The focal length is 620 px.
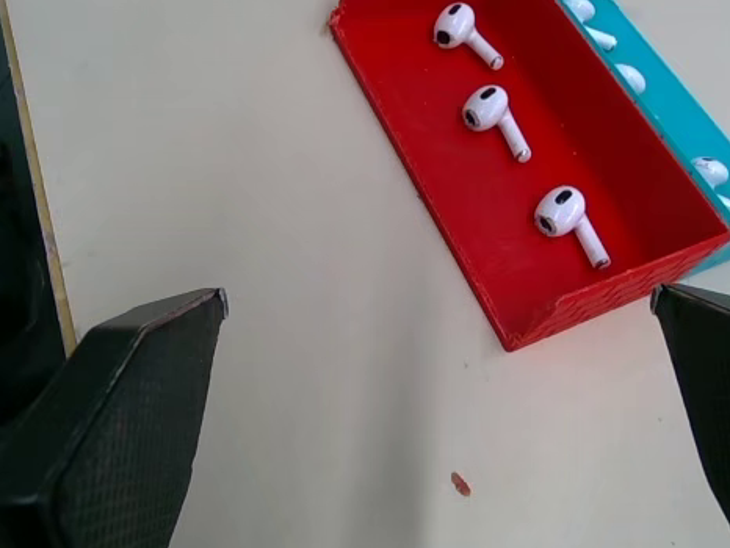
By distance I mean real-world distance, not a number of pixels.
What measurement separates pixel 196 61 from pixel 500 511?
0.191 meters

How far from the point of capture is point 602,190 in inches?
9.76

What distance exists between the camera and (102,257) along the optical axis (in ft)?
0.638

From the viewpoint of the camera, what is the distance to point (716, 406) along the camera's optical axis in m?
0.081

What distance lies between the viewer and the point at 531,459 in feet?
0.627

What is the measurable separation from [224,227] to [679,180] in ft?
0.530

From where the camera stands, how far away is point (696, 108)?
28.6 centimetres

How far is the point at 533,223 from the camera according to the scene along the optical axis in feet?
0.766

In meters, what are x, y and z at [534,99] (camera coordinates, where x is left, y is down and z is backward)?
(-0.074, -0.076, -0.263)

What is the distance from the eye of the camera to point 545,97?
0.856 feet

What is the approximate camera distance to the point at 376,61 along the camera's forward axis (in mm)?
255

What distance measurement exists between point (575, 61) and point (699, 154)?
8.0cm

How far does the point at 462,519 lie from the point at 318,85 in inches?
6.59

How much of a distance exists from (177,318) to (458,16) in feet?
0.688

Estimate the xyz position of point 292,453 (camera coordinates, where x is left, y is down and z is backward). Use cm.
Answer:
(2.0, 5.0, -17.8)

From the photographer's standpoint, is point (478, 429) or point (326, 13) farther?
point (326, 13)

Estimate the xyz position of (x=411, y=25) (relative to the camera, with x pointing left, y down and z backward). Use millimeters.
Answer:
(-20, -108, -265)

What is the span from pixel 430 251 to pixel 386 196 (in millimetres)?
27

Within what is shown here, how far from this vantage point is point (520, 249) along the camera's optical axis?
0.226 metres
